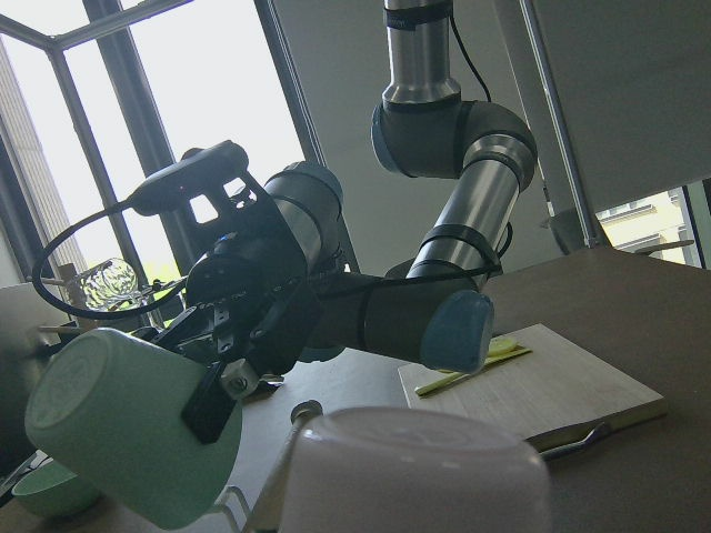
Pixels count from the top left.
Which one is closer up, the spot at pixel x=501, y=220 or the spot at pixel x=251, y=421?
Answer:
the spot at pixel x=501, y=220
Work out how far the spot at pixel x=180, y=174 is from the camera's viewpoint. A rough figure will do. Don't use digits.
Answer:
three hundred twenty-five millimetres
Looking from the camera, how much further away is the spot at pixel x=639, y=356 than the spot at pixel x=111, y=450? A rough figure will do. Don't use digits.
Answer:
four hundred eleven millimetres
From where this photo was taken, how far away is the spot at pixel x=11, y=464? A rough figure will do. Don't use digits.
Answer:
eight hundred ninety-seven millimetres
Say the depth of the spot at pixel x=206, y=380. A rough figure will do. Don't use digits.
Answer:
two hundred forty-eight millimetres
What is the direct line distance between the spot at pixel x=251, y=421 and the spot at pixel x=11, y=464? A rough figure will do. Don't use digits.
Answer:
four hundred forty-five millimetres
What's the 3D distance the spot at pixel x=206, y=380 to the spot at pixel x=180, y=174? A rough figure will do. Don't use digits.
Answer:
one hundred forty-two millimetres
